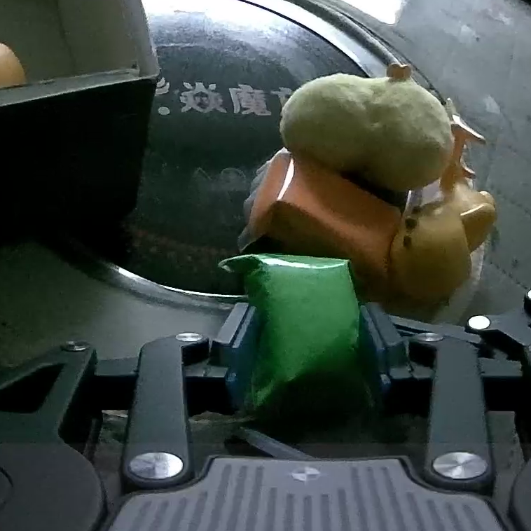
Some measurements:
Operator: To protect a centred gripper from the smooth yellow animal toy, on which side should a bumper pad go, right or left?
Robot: right
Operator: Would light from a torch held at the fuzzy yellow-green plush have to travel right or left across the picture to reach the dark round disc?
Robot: left
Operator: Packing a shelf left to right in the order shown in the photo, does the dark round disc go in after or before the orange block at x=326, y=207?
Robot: before
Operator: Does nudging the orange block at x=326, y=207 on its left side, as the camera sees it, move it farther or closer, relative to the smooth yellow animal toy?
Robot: closer
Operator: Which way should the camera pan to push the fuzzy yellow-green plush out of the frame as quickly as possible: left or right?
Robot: left
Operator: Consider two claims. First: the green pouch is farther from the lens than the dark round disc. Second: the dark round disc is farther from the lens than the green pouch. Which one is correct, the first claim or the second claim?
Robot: the second claim
